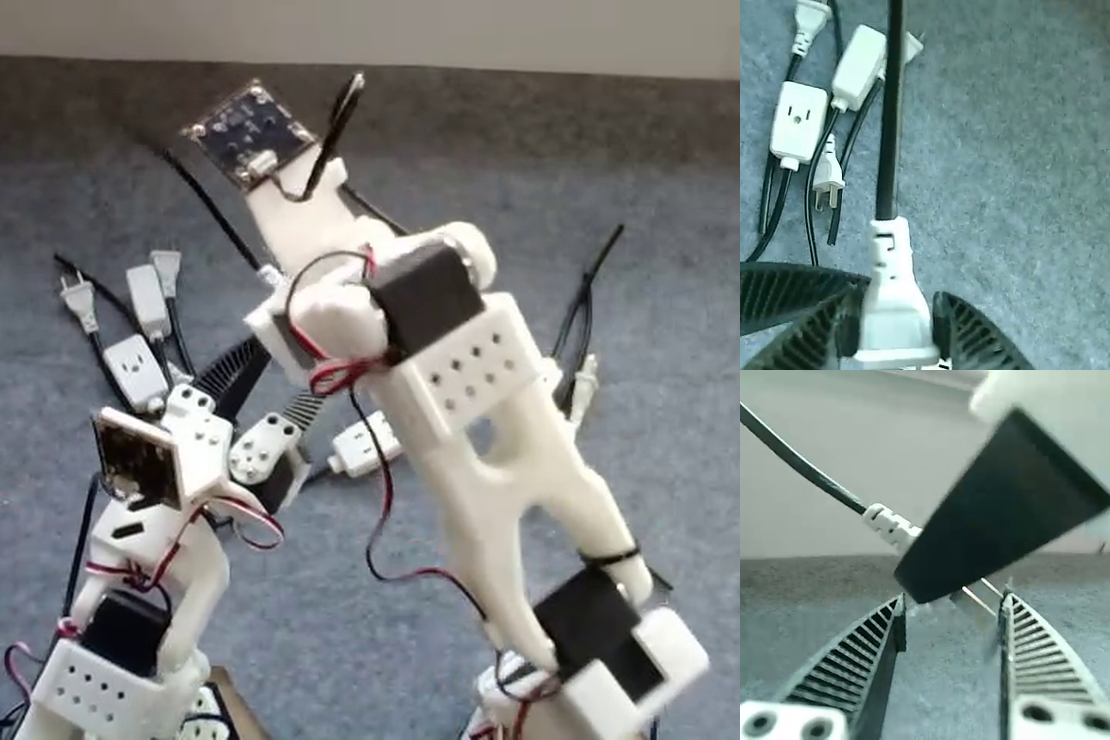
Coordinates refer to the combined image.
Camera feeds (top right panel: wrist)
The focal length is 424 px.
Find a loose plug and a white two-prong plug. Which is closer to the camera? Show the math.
Loose plug: pixel (829, 184), depth ≈ 28.5 cm
White two-prong plug: pixel (893, 312), depth ≈ 11.9 cm
Compare the depths: 11.9 < 28.5
Closer to the camera: white two-prong plug
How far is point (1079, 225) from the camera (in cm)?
31.4
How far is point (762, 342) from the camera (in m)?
0.287
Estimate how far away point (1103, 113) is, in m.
0.326
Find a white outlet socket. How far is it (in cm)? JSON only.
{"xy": [798, 117], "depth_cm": 28.4}
